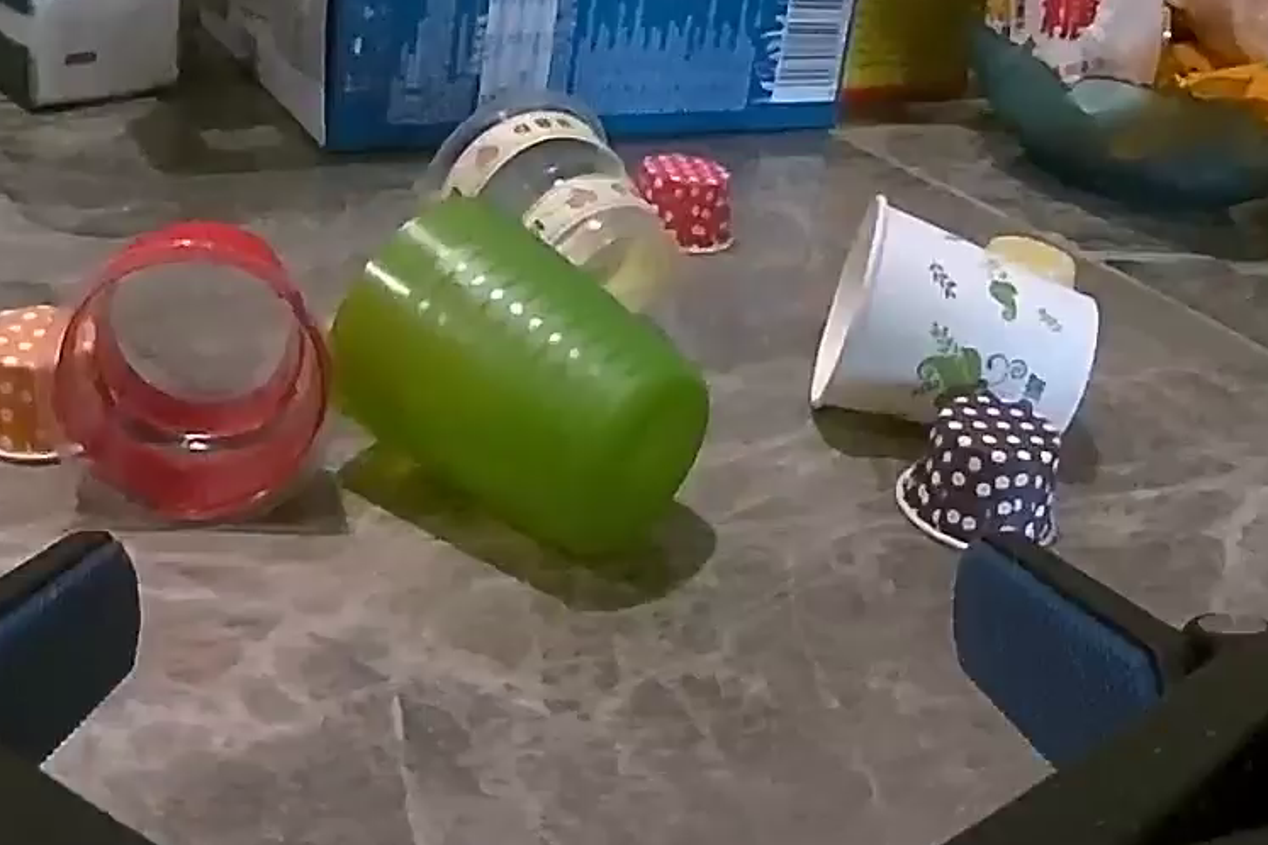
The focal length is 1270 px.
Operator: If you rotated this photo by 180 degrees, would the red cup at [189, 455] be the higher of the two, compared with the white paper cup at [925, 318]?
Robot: yes
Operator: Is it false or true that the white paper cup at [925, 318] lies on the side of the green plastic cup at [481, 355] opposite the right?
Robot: false
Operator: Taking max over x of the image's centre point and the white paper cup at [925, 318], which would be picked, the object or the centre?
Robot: the object
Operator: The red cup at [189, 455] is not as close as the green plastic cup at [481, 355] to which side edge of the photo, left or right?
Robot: right
